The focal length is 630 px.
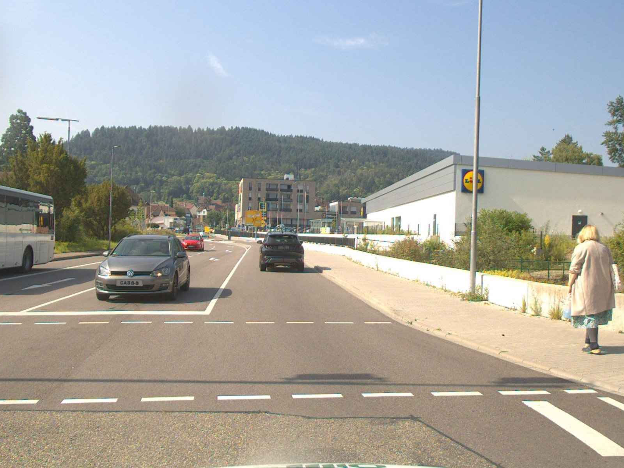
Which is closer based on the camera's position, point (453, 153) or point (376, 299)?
point (376, 299)

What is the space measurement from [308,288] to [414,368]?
432 inches

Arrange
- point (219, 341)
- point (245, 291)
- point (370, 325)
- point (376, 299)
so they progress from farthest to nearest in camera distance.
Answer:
point (245, 291) > point (376, 299) > point (370, 325) > point (219, 341)

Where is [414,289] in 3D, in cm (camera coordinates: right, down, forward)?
(269, 140, 1657)

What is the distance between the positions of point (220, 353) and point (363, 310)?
5.37 metres

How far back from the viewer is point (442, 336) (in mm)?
9643

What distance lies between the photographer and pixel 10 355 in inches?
312

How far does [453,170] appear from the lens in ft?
183

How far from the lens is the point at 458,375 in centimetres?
700

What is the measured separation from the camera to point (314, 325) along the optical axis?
34.9ft

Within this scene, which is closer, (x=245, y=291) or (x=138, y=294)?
(x=138, y=294)

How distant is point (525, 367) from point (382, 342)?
2212 mm

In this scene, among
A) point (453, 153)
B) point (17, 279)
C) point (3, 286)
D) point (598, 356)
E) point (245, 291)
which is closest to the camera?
point (598, 356)

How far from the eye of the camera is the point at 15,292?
16.1 metres

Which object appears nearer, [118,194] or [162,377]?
[162,377]

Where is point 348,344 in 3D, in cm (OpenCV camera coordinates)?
(51, 146, 876)

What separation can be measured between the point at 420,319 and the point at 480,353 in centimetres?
326

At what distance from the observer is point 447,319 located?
1138 centimetres

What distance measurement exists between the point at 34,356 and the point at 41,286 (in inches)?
444

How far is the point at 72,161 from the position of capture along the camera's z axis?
150ft

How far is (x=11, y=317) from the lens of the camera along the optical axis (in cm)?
1115

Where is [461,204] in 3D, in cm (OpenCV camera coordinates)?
(1329, -252, 5601)

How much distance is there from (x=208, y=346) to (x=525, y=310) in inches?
265
